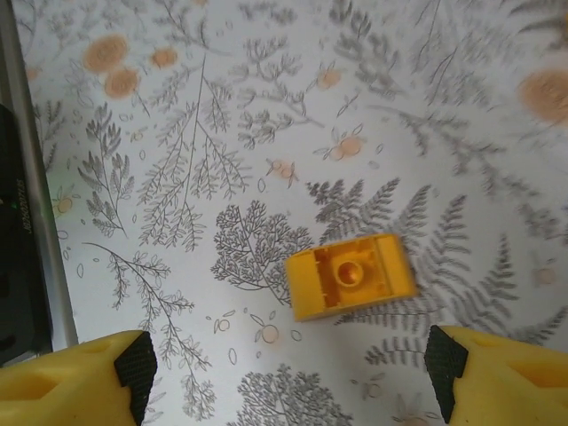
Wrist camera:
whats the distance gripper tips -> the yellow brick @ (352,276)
approx. 8.3 cm
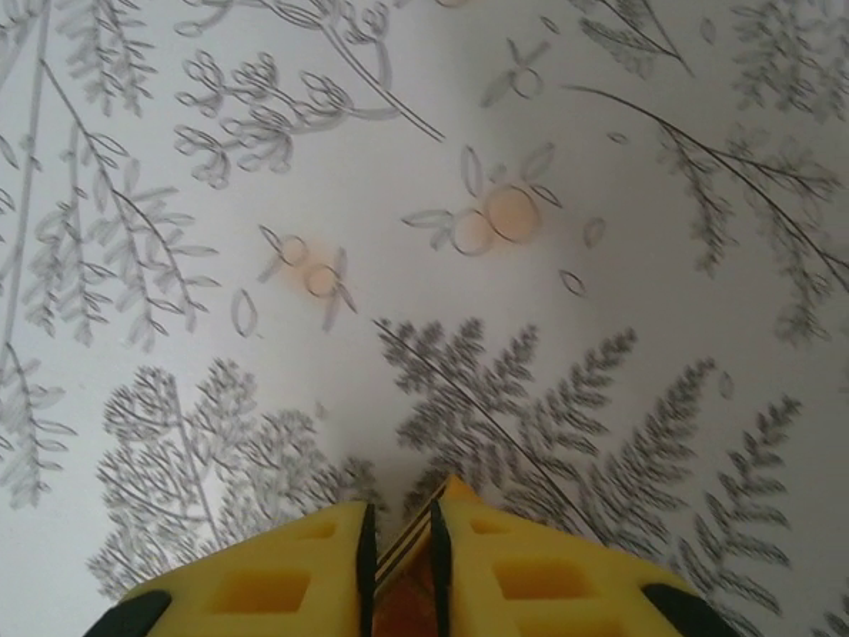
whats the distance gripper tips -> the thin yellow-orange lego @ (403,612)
approx. 2.8 cm
